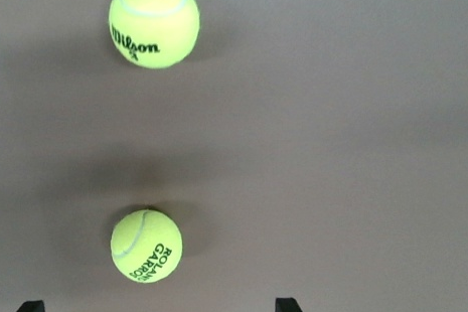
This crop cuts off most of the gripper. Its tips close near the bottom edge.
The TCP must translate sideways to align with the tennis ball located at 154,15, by 0.4 in to the left.
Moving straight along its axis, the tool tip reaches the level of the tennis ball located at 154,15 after 4.7 in.
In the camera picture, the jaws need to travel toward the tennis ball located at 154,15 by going up.
